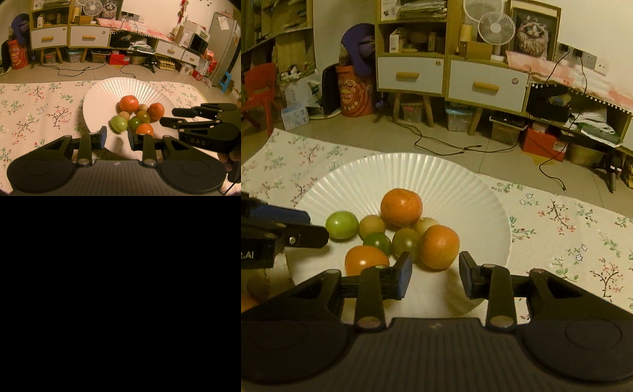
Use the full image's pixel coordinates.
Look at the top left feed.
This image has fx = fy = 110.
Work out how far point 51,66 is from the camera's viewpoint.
Around 93.6 centimeters.

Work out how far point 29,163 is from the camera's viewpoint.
Around 4.6 centimeters.

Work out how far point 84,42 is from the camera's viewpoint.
Around 89.1 centimeters.

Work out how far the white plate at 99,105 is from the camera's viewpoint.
Around 22.3 centimeters.

